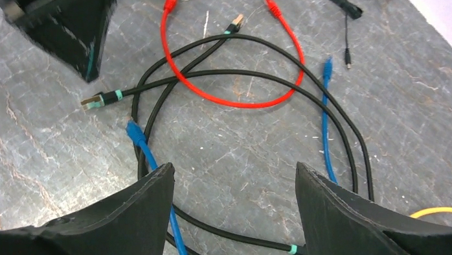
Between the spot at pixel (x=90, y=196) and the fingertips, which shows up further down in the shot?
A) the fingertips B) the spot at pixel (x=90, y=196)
B
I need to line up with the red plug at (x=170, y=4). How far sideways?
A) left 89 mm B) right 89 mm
A
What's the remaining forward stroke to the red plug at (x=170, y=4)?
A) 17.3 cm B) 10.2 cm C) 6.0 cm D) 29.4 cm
D
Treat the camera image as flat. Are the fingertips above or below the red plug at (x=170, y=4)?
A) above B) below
B
